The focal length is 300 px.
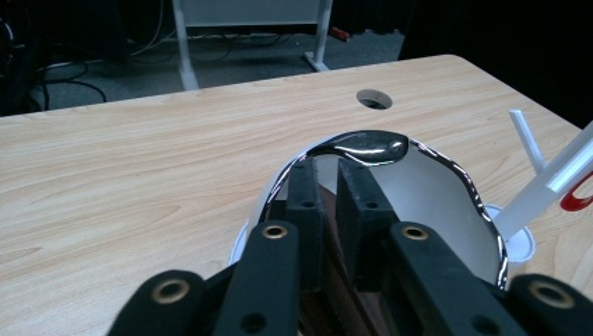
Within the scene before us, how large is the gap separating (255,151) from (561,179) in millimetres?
240

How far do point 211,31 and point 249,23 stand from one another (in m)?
0.51

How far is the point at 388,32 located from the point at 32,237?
7.813 ft

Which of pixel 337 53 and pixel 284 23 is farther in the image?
pixel 337 53

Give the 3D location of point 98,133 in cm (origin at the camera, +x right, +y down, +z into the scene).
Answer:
(-19.8, -3.4, 30.2)

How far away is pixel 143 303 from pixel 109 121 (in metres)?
0.32

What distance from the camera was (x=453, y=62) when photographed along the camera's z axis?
1.749 feet

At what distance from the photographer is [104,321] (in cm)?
19.1

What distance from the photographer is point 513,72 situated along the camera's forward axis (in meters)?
0.89

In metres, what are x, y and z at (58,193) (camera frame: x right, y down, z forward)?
(-0.197, 0.022, 0.250)

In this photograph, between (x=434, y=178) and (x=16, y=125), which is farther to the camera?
(x=16, y=125)

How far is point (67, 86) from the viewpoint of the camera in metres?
1.35

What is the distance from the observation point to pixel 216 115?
346mm

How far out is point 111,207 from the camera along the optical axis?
0.25 m

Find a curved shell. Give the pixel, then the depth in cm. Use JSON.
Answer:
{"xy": [432, 189], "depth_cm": 17.8}

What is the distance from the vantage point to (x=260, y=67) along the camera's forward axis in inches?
64.95

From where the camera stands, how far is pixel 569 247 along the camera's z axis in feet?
0.90

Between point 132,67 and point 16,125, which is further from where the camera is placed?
point 132,67
